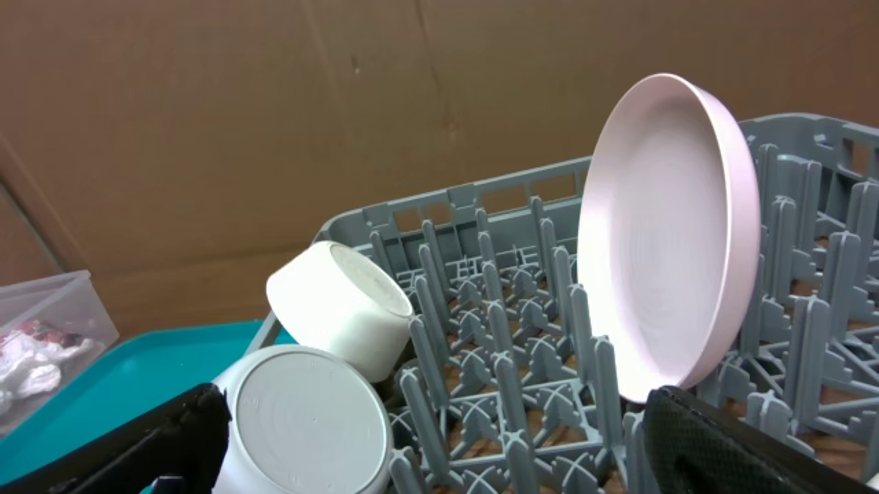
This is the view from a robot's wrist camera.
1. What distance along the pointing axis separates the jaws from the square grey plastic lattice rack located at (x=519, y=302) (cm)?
Roughly 26.2 cm.
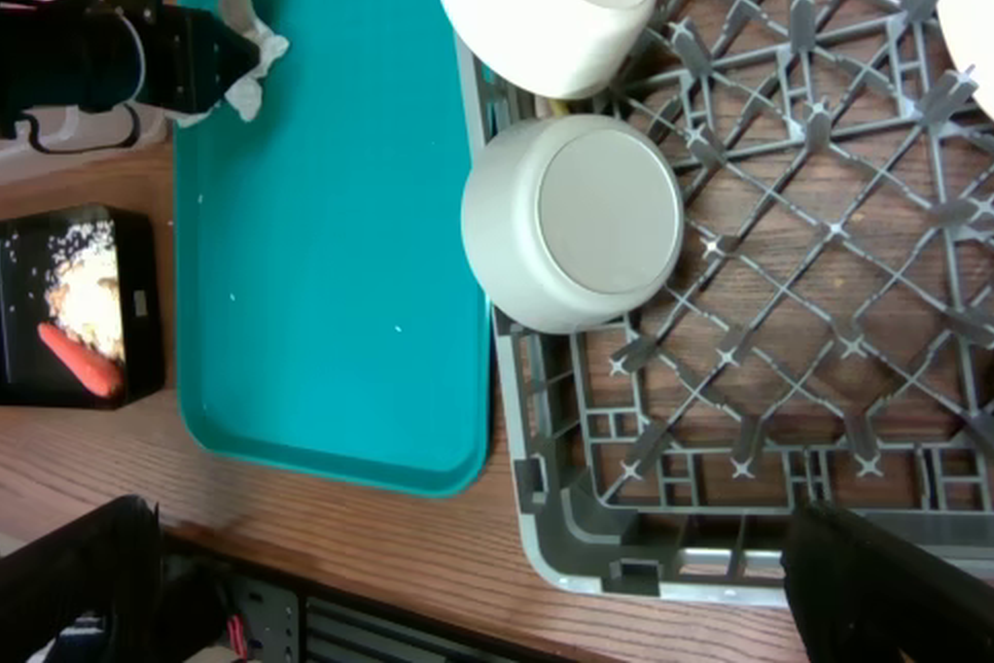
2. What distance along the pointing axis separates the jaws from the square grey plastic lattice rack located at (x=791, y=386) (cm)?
Roughly 24.7 cm.
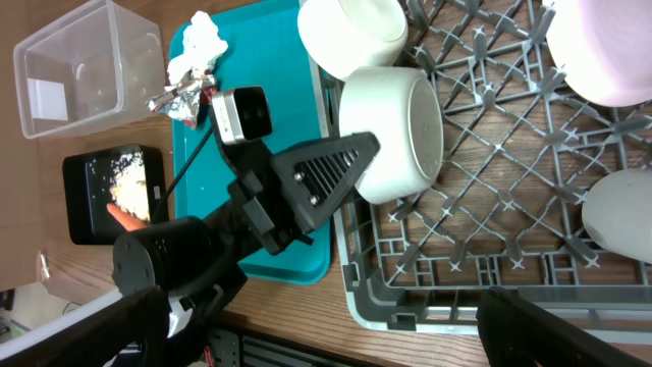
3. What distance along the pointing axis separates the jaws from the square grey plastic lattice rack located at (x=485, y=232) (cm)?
Roughly 24.4 cm.
